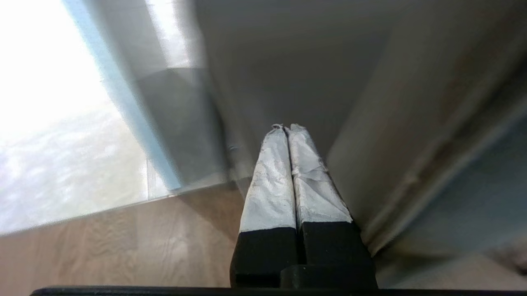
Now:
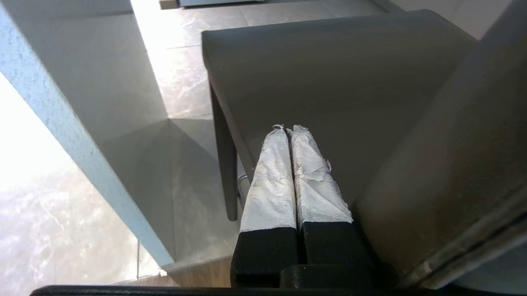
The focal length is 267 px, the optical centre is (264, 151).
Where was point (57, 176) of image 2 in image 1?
[70, 120]
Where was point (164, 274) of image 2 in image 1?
[173, 195]
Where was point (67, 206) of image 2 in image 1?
[82, 144]
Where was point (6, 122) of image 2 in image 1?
[17, 74]
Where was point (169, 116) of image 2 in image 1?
[168, 66]
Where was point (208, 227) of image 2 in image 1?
[210, 158]
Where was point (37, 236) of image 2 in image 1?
[58, 168]
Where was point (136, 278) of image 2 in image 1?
[148, 200]
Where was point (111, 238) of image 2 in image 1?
[124, 169]
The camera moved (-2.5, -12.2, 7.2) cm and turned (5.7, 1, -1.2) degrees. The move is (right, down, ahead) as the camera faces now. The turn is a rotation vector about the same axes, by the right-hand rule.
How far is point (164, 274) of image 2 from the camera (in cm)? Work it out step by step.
Match in image 1: (173, 195)
Lens distortion: small
Without the rotation = (173, 195) rotated by (-5.7, -1, 1.2) degrees = (165, 221)
Disparity in y = 221 - 274 = -53 px
Pixels from centre = 221 - 151 = 70 px
Depth = (focal length * move down - pixels from centre * move ahead) / disparity = (267 * (-12.2) - 70 * 7.2) / (-53) = (-3257.4 - 504) / (-53) = -3761.4 / (-53) = 71.0 cm
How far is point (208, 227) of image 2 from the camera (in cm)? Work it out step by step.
Match in image 1: (210, 158)
Lens distortion: small
Without the rotation = (210, 158) rotated by (-5.7, -1, 1.2) degrees = (204, 184)
Disparity in y = 184 - 227 = -43 px
Pixels from centre = 184 - 151 = 33 px
Depth = (focal length * move down - pixels from centre * move ahead) / disparity = (267 * (-12.2) - 33 * 7.2) / (-43) = (-3257.4 - 237.6) / (-43) = -3495 / (-43) = 81.3 cm
